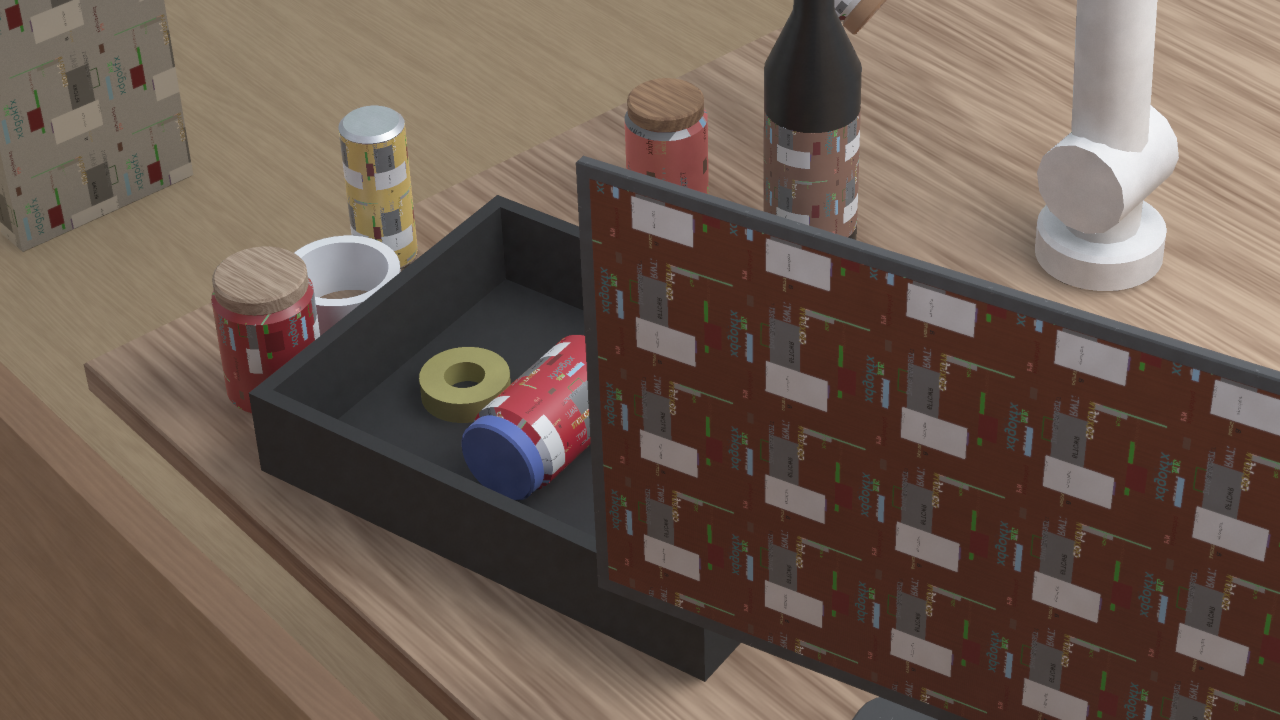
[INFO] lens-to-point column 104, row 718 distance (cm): 123
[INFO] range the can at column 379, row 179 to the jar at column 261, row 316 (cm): 20
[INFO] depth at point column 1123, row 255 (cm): 202
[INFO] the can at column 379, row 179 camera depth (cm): 203
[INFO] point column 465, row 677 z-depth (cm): 172
